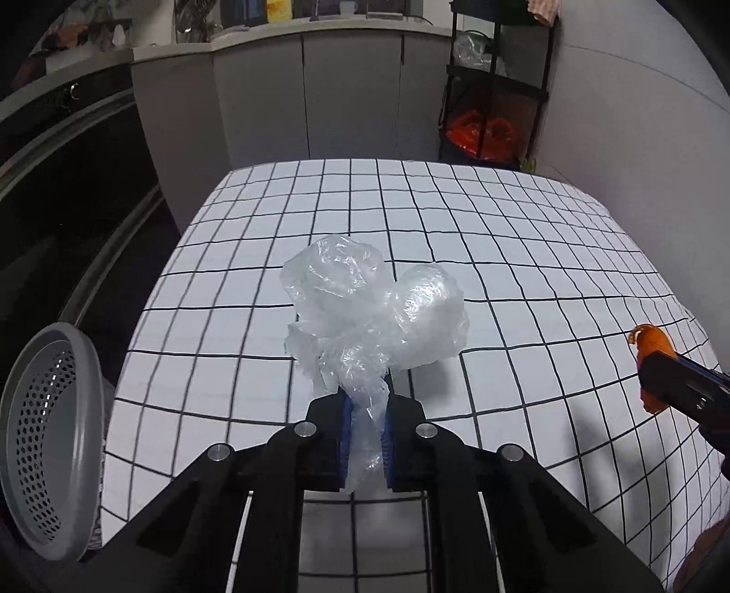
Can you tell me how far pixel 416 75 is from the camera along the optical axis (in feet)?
2.495

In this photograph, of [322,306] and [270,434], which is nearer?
[322,306]

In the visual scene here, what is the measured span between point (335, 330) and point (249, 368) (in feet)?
0.323

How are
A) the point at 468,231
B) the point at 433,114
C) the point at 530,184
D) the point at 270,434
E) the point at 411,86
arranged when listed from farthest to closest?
the point at 433,114, the point at 411,86, the point at 530,184, the point at 468,231, the point at 270,434

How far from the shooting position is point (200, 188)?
30.64 inches

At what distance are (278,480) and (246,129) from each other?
120.9cm

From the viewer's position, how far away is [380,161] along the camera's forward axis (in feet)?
1.267

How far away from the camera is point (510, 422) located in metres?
0.153

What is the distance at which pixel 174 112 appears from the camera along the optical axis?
20.76 inches

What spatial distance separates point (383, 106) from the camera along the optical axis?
0.867m

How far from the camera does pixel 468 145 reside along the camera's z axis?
715 millimetres

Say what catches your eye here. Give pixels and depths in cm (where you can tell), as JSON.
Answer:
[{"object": "grey perforated basket", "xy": [46, 461]}, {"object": "checked tablecloth", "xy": [456, 219], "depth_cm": 29.7}, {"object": "peel", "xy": [650, 345]}, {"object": "orange bag", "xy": [484, 130], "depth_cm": 63.0}, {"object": "crumpled clear plastic bag", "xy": [372, 315]}, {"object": "white wall", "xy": [639, 114]}]

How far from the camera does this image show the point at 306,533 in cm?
11.2

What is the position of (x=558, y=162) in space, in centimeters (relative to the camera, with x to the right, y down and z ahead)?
(54.1, -40.1, 57.3)

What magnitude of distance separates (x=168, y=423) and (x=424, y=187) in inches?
14.92

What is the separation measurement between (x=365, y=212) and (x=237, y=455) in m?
0.281

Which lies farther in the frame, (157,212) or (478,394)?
(157,212)

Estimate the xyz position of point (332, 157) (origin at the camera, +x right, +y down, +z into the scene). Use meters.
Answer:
(-0.136, -0.605, 1.029)
